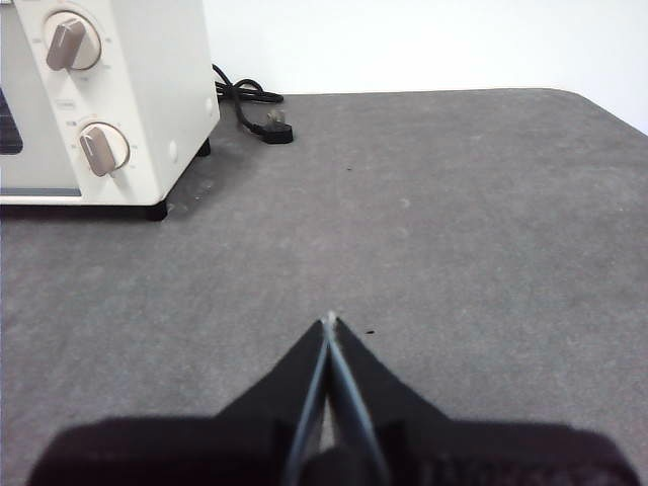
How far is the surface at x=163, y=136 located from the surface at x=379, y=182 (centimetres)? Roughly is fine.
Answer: roughly 21 centimetres
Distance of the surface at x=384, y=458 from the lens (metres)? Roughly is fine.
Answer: roughly 0.07 metres
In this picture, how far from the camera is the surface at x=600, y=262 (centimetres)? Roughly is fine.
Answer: roughly 35 centimetres
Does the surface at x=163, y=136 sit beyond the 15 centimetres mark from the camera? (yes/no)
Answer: yes
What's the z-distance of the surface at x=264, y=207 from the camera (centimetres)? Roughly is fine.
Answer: roughly 43 centimetres
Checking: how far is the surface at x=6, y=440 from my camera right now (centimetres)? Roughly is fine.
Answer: roughly 23 centimetres
